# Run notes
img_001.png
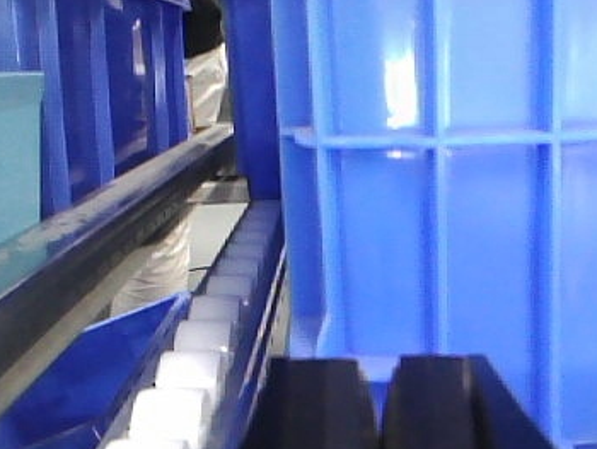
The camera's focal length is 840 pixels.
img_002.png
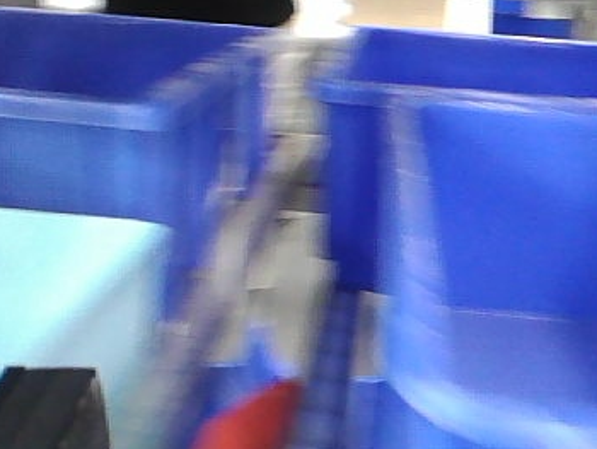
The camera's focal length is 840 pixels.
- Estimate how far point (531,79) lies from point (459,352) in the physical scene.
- About 0.404 meters, straight-line.
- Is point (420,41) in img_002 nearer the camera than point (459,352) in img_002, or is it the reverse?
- That would be point (459,352) in img_002.
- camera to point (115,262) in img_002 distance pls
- Its depth is about 0.430 meters.
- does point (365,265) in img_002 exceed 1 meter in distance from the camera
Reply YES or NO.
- NO
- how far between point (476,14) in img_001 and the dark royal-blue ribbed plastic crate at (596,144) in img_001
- roughly 0.048 meters
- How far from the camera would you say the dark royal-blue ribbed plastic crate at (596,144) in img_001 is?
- It's 0.221 meters away.
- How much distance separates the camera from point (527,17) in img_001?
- I'd estimate 0.213 meters.
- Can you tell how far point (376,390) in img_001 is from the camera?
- It's about 0.258 meters away.
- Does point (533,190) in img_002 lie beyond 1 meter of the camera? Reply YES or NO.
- NO
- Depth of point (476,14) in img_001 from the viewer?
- Somewhere near 0.213 meters.
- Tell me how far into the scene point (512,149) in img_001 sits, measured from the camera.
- I'd estimate 0.223 meters.
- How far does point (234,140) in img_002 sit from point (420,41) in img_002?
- I'd say 0.298 meters.
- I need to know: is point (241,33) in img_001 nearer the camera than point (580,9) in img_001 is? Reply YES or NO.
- NO
